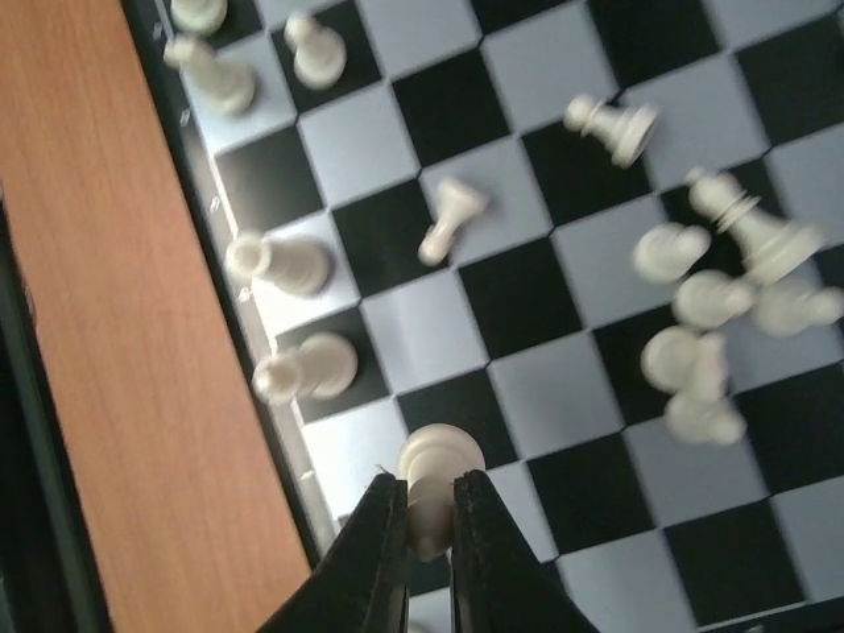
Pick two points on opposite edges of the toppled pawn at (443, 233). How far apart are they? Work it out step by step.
Actual size ≈ 2.7 cm
Edges: (428, 264), (467, 186)
Size in pixels = √((467 - 428)² + (264 - 186)²) = 87 px
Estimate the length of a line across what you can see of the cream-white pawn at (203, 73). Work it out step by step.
Actual size ≈ 2.8 cm
Edges: (165, 51), (251, 100)
Size in pixels = √((251 - 165)² + (100 - 51)²) = 99 px
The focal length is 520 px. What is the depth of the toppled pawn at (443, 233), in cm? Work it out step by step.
Distance = focal length · actual size / size in pixels = 520 · 2.7 / 87 = 16.1 cm
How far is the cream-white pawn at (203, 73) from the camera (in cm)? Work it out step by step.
Distance = focal length · actual size / size in pixels = 520 · 2.8 / 99 = 14.7 cm
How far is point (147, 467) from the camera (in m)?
0.194
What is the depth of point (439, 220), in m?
0.153
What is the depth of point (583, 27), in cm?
15.4
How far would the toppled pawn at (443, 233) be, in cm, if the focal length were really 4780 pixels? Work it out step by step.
Distance = focal length · actual size / size in pixels = 4780 · 2.7 / 87 = 148.3 cm
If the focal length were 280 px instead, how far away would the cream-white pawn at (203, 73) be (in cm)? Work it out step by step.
Distance = focal length · actual size / size in pixels = 280 · 2.8 / 99 = 7.9 cm
